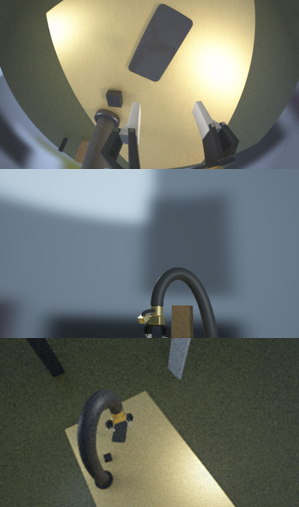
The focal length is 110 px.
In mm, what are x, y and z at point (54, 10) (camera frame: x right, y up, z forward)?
(-239, 185, 155)

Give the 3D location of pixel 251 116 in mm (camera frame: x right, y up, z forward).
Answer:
(2175, -680, 1534)

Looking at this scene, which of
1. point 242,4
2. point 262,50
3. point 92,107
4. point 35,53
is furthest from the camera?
point 35,53

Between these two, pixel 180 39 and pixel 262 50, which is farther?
pixel 262 50

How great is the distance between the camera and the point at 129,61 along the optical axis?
0.236 m

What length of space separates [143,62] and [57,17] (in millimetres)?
254

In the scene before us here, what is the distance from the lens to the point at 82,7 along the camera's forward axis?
16.4 cm

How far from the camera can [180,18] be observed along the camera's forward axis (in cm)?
17.7

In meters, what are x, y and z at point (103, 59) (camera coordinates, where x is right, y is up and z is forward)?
(-0.107, 0.057, 0.234)

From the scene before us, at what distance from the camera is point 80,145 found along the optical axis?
187.8 centimetres

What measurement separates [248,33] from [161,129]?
1.355ft

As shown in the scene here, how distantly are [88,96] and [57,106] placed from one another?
186.7 cm

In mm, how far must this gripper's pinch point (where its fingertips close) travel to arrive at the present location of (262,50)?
1686

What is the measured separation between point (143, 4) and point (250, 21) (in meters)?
0.272

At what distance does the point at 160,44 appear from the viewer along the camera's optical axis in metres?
0.207

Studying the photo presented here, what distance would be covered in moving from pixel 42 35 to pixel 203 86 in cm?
168.3

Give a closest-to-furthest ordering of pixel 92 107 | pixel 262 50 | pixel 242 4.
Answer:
pixel 242 4, pixel 92 107, pixel 262 50

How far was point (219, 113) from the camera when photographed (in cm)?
32.8

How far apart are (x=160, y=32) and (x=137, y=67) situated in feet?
0.289

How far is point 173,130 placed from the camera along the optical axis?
37.4cm

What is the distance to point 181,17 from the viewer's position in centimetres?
17.5

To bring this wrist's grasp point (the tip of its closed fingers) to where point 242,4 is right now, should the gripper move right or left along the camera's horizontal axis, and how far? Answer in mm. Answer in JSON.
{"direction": "right", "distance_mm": 199}

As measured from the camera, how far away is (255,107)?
4.532ft

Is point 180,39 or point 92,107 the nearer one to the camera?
point 180,39

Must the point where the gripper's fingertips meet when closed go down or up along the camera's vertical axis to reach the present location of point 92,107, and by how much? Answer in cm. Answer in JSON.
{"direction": "down", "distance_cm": 4.5}

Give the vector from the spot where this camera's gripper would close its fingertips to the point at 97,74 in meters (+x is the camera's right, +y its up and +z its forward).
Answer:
(-0.155, 0.055, 0.118)

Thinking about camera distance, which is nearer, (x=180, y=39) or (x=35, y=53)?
(x=180, y=39)
